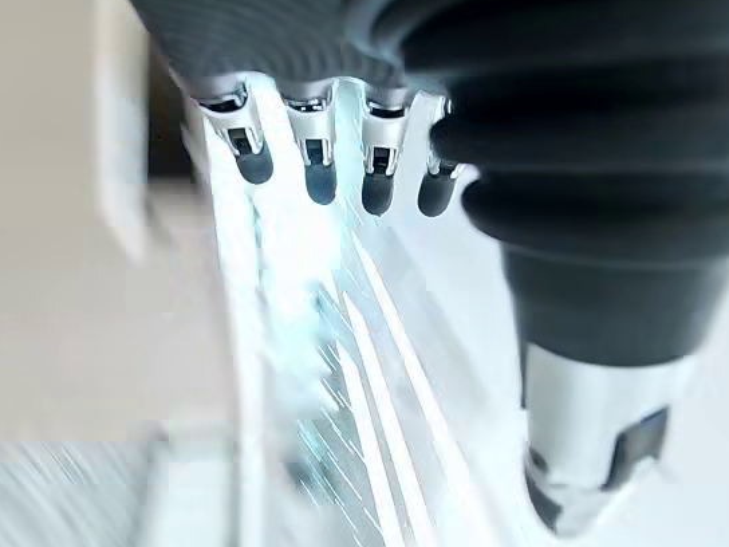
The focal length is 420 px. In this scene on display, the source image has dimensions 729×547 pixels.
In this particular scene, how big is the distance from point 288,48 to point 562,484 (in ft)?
0.304

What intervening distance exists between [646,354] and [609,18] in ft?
0.144

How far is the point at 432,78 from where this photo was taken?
0.218 feet

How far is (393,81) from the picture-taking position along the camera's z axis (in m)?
0.077

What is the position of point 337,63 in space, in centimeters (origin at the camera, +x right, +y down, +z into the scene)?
(-0.5, -3.7, 7.8)

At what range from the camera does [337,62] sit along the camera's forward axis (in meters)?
0.078

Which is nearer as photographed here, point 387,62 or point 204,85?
point 387,62

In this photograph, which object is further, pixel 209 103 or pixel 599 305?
pixel 209 103

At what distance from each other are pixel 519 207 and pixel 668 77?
0.84 inches

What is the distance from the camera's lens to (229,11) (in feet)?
0.249

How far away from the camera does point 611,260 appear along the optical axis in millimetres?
57

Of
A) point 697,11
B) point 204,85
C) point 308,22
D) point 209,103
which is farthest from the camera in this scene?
point 209,103

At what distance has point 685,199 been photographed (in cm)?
5.4

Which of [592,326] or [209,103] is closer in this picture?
[592,326]

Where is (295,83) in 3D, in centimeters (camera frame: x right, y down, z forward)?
(-1.4, -3.7, 8.6)

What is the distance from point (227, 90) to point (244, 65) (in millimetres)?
25

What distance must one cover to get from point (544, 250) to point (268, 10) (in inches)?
2.31

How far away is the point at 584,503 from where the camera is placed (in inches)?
3.05

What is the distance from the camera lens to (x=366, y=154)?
0.183 metres

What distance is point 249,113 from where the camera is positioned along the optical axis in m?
0.144

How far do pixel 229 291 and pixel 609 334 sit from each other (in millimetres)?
555

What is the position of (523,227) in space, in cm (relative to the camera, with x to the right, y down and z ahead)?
(2.3, -0.7, 6.4)

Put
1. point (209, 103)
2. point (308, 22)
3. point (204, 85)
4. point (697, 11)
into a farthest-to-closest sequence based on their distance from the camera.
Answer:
point (209, 103) > point (204, 85) > point (308, 22) > point (697, 11)
